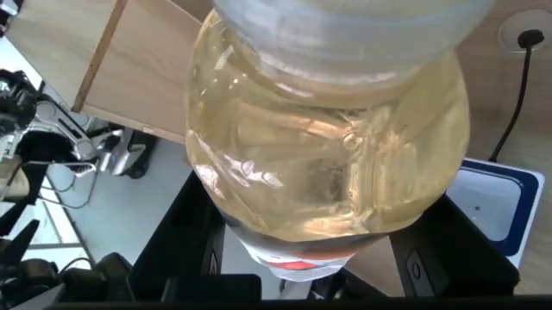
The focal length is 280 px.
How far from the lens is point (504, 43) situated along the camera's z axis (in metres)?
0.370

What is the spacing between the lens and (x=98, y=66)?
0.560m

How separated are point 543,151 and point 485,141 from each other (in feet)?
0.180

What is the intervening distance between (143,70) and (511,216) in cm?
68.2

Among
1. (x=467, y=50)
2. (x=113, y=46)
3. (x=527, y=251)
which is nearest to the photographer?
(x=527, y=251)

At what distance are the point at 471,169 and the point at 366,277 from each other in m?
0.194

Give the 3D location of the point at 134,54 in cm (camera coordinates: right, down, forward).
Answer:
(-29.6, -21.0, 59.2)

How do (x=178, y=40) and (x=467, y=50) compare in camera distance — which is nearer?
(x=467, y=50)

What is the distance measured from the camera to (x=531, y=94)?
1.111 feet

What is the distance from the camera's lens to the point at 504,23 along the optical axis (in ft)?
1.236

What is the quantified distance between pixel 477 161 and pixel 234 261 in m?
1.261

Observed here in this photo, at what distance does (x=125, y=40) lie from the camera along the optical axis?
0.570 m

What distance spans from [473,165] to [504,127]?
64 millimetres

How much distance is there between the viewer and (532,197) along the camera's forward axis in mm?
308

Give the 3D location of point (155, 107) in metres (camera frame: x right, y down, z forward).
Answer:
(-0.282, -0.111, 0.669)

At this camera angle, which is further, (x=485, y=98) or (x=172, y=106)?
(x=172, y=106)

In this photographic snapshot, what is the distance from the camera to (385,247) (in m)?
0.385

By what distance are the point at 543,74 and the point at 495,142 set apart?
0.317ft

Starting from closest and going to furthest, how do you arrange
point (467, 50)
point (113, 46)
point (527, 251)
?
point (527, 251)
point (467, 50)
point (113, 46)

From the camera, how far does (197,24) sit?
0.634 metres

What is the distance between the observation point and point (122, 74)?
59.3cm

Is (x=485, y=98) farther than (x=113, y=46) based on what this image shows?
No

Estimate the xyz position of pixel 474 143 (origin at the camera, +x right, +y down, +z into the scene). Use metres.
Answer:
(0.257, -0.013, 0.359)
